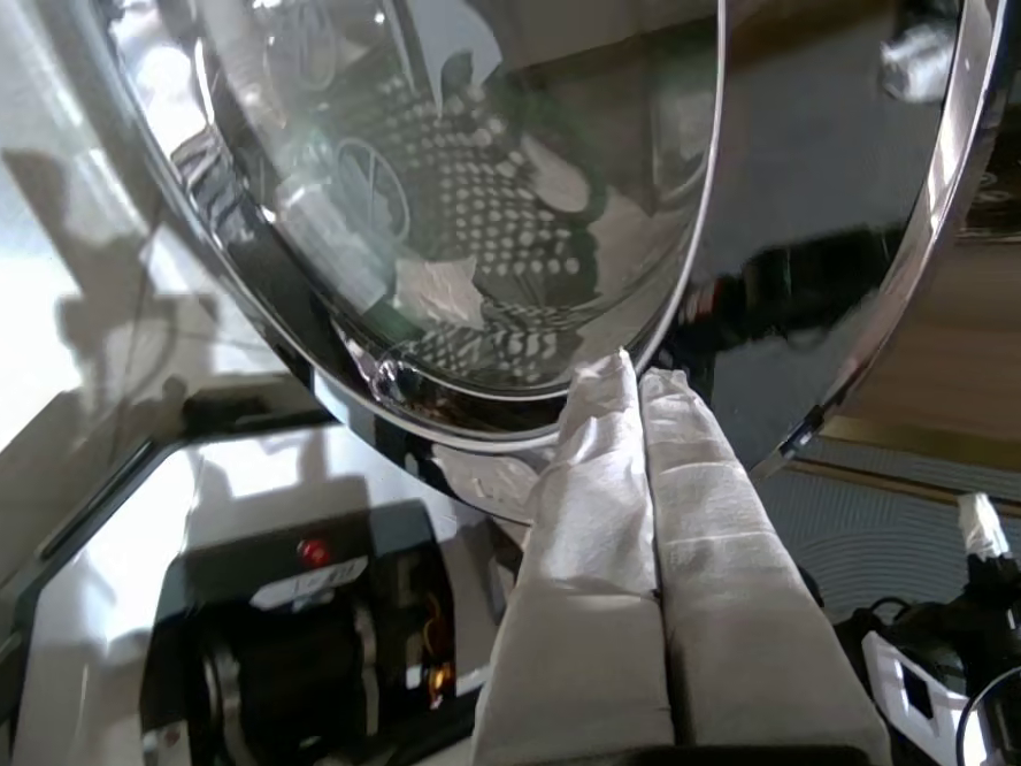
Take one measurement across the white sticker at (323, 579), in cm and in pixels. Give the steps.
Actual size ≈ 12.1 cm
Edge pixels: (250, 602), (364, 567)
Apparent size = √((364 − 250)² + (602 − 567)²) = 119 px
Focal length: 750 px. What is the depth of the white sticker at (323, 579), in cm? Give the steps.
Distance from the camera = focal length × actual size ÷ apparent size = 750 × 12.1 ÷ 119 = 76.3 cm
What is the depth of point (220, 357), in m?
0.89
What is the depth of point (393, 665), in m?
0.82
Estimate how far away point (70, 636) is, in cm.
58.7
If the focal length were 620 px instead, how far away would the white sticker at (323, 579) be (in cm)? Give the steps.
Distance from the camera = focal length × actual size ÷ apparent size = 620 × 12.1 ÷ 119 = 63.0 cm
